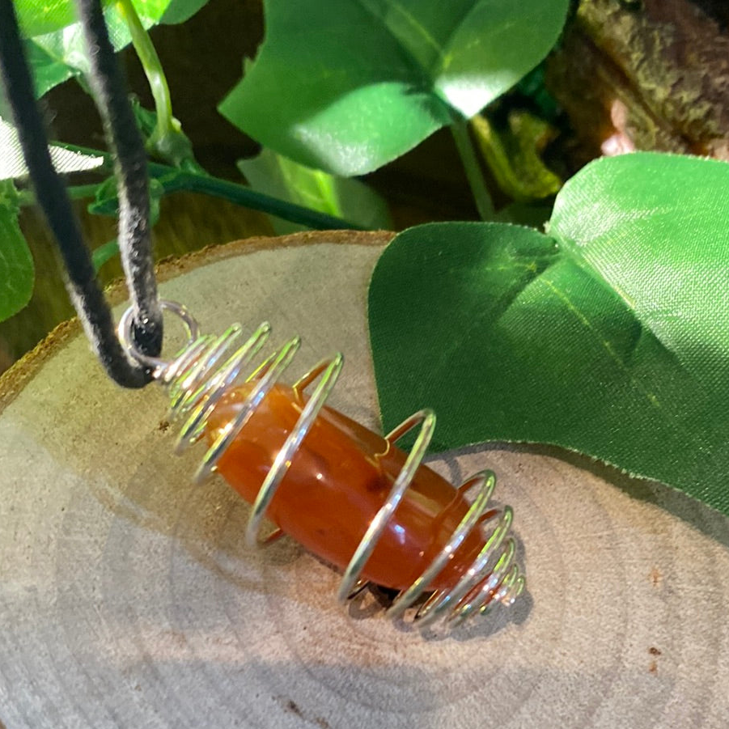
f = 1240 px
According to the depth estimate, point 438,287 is 112 mm from the camera.
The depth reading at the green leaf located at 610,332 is 108 mm.
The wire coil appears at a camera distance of 97 mm.
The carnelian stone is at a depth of 98 mm.
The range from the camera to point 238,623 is 104 mm.
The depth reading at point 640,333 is 108 mm.
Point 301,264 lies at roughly 120 mm from the camera.
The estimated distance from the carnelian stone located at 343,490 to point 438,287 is 24 mm.
